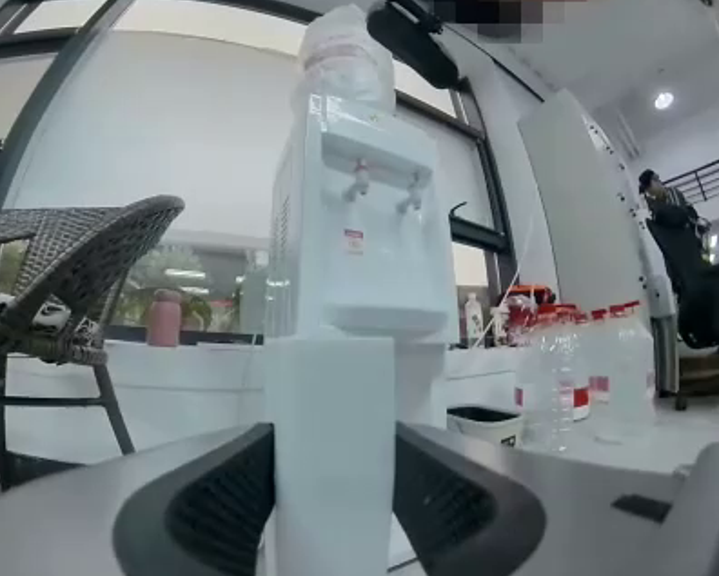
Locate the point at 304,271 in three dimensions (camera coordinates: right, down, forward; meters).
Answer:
(-0.073, -0.022, 0.359)

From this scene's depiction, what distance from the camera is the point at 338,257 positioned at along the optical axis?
420mm

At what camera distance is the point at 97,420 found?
40.1cm

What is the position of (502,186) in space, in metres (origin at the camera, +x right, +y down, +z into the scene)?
(0.980, -0.689, 1.738)

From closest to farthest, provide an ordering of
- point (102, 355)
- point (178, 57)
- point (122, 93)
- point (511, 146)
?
point (102, 355), point (122, 93), point (178, 57), point (511, 146)

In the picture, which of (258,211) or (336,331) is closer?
(336,331)

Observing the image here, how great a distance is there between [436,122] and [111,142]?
1841mm

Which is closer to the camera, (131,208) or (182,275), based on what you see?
(131,208)

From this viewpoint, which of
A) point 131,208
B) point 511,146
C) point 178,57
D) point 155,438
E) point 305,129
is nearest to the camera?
point 131,208

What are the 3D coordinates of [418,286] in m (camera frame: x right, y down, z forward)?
(0.105, -0.003, 0.484)

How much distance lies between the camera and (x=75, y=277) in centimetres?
15.8

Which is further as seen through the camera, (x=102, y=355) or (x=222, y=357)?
(x=222, y=357)

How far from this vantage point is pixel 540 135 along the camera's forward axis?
1.484 metres

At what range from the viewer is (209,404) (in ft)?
1.744

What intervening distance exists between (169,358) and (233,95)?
4.095ft

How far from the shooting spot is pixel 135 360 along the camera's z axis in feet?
1.549

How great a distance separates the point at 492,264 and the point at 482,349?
0.907 m

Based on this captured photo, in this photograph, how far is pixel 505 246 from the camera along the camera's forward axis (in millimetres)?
1680

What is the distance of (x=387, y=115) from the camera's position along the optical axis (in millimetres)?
502

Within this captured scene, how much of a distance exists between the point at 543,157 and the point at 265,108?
161.8cm

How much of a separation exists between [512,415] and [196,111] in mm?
1661

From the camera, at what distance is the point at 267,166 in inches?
43.21

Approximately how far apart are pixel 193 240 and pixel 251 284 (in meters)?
0.280
